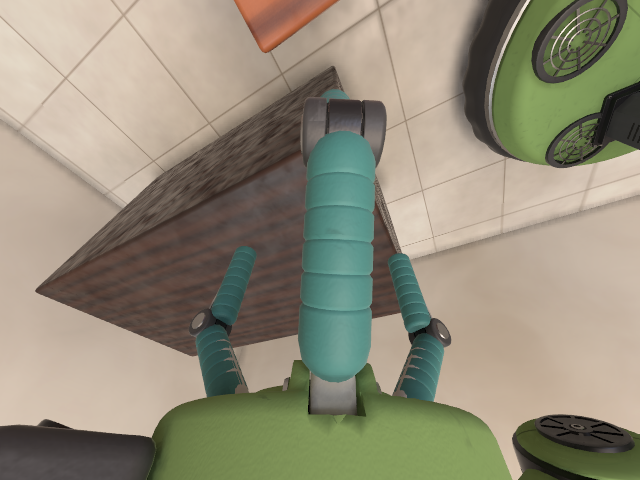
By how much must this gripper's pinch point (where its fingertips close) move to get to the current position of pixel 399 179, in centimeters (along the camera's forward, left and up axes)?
(78.4, -31.8, 23.3)

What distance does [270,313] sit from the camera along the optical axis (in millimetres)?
581

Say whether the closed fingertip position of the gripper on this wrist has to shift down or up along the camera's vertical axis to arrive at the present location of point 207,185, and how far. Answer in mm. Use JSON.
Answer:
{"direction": "up", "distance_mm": 86}

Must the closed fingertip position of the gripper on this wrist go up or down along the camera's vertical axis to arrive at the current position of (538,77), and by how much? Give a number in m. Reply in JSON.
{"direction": "up", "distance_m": 0.332}

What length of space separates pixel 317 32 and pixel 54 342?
4.070ft

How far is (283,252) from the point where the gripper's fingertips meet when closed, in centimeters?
29.9

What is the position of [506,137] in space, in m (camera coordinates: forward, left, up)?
(0.602, -0.496, 0.273)

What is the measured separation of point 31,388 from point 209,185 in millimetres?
882

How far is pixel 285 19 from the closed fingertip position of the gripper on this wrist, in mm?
299

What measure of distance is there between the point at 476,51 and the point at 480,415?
1066mm

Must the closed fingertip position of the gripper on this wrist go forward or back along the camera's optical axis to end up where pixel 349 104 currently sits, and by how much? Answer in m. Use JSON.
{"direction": "back", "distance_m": 0.088}

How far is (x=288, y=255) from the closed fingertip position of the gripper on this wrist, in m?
0.303

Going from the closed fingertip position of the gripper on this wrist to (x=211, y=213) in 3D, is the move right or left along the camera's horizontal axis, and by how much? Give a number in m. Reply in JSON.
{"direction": "left", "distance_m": 0.175}

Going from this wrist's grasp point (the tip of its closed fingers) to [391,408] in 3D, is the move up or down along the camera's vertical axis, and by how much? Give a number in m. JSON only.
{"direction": "down", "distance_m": 0.037}

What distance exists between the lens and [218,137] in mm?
814

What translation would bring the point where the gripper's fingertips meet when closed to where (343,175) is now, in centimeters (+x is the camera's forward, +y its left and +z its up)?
(-9.1, -0.1, 0.0)

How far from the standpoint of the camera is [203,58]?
659 mm

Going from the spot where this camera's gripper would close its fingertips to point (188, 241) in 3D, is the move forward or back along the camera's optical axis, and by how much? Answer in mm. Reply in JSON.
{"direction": "forward", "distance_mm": 274}

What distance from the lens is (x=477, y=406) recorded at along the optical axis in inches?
29.73

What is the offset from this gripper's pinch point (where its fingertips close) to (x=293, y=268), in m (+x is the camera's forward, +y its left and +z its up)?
(0.321, 0.056, -0.068)
